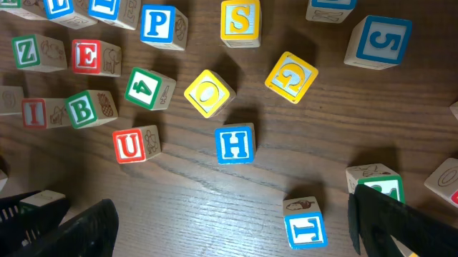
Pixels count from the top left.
In this photo, which way should my eyes move to go from the yellow cube seen at x=293, y=74 to the block seen at x=381, y=34, right or left?
a. right b. left
a
Once the photo is flipped left to right, which side of the frame holds the block seen at x=381, y=34, left or right?
a. right b. left
b
